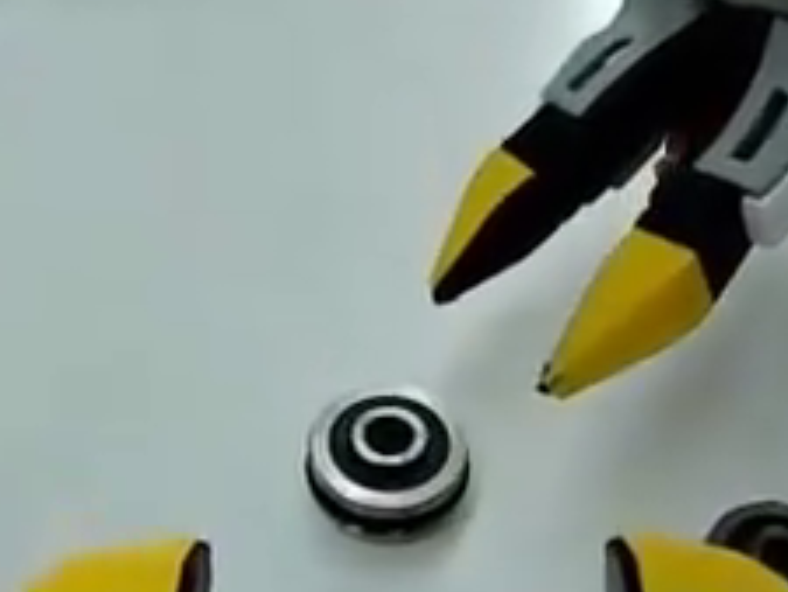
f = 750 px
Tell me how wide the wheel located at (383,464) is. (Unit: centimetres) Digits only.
4.1
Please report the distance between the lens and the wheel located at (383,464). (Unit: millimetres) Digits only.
177
